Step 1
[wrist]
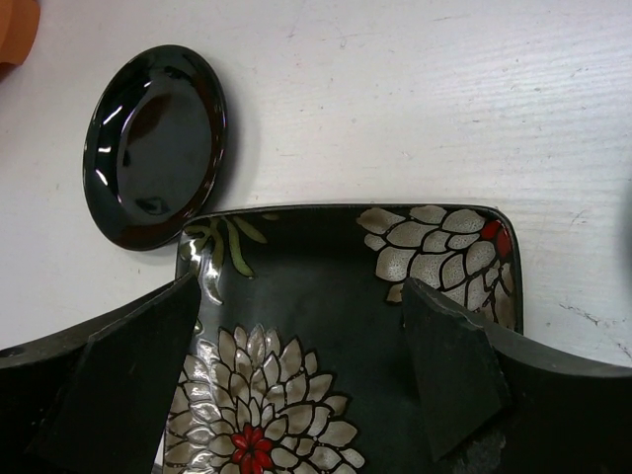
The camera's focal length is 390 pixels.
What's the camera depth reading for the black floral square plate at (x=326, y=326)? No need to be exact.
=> ~8 inches
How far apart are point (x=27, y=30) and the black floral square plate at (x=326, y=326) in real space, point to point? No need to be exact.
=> ~17 inches
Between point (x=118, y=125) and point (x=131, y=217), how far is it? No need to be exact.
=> ~3 inches
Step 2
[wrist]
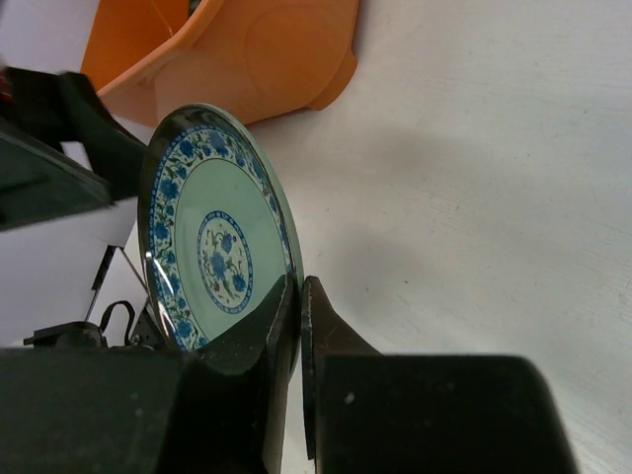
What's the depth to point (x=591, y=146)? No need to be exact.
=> ~9 inches
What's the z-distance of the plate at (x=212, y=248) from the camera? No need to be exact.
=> ~8 inches
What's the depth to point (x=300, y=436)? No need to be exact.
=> ~2 inches
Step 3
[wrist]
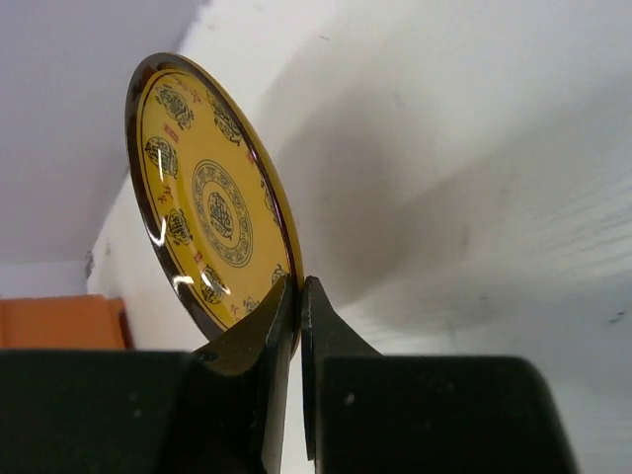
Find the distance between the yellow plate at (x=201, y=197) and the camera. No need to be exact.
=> ~8 inches
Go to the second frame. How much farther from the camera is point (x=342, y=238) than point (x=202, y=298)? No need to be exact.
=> ~6 inches
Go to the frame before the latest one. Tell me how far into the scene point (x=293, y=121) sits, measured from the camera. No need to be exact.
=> ~18 inches
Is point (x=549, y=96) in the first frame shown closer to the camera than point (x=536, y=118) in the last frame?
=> no
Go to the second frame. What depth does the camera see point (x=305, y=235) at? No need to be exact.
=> ~16 inches
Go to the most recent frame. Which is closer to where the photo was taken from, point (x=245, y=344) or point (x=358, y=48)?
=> point (x=245, y=344)
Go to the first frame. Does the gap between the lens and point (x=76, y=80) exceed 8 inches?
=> yes
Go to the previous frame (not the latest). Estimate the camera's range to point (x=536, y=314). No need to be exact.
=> ~9 inches
